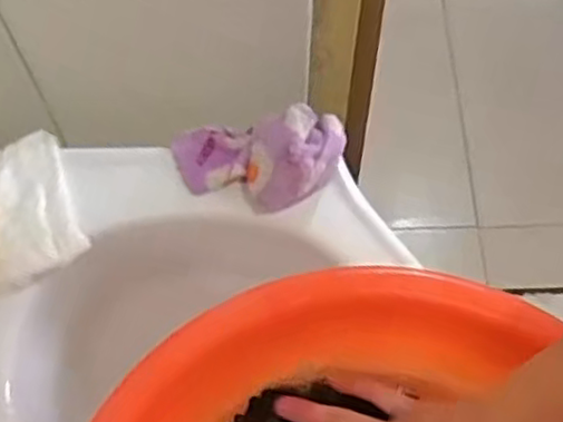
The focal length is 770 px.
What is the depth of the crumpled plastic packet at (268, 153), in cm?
60.9
